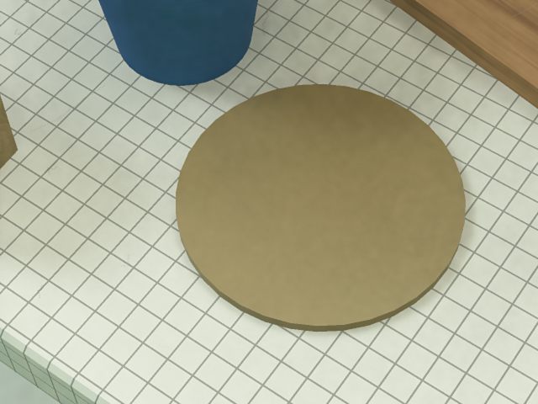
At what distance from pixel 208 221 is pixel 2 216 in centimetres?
7.0

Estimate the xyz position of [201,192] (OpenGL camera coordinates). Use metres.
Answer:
(-0.023, 0.003, -0.397)

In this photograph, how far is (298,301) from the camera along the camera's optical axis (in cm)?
37.4

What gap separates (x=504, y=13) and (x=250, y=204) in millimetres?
123

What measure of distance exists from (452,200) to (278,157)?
0.06m

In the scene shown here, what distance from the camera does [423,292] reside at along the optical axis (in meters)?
0.38

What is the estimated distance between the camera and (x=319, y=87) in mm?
422

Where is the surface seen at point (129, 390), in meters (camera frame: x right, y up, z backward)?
(-0.043, -0.058, -0.362)

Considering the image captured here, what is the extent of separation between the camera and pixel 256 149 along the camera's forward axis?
0.41m

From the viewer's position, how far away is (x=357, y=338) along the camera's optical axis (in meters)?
0.37

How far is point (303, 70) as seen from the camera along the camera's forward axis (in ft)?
1.42

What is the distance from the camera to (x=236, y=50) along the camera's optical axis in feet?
1.39

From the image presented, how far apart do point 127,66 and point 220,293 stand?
10.4cm

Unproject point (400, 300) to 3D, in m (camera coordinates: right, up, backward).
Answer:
(0.042, -0.031, -0.373)

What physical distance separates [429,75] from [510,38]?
3.2cm

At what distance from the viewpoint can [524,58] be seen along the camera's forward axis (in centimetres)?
42.1

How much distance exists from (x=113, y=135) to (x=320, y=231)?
0.276 ft

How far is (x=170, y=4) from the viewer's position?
1.255 ft
